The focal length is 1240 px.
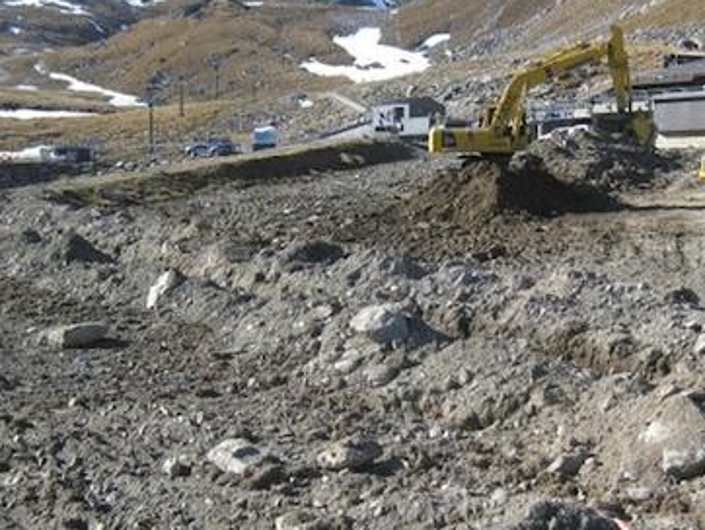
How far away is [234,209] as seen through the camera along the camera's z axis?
3255cm

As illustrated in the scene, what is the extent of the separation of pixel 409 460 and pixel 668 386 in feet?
7.72

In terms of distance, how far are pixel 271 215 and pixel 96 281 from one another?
1035cm

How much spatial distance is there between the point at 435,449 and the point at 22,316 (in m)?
9.86

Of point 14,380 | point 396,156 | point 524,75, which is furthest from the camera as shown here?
point 396,156

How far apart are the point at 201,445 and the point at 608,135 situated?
89.6 feet

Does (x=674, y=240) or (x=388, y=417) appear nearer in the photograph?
(x=388, y=417)

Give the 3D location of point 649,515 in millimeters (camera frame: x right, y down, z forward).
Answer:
(2180, 1837, 8963)

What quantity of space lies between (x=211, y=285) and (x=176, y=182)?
21.9 metres

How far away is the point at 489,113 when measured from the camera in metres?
30.6

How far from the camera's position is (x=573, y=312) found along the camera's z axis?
13585mm

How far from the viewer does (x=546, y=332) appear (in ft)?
43.3

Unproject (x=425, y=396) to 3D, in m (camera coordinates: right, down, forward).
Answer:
(0.72, 1.30, 12.20)

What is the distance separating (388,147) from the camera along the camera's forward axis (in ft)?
166

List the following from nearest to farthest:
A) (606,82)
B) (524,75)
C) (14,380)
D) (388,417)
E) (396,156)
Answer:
(388,417), (14,380), (524,75), (396,156), (606,82)

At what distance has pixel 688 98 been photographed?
154 ft

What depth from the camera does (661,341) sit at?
1226 cm

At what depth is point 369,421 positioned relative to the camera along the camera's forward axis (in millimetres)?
11800

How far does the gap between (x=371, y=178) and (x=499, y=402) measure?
29.4 metres

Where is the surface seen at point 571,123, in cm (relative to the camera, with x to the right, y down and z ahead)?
(892, -575, 5031)

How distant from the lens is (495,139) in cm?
2914

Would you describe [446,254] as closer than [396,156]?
Yes
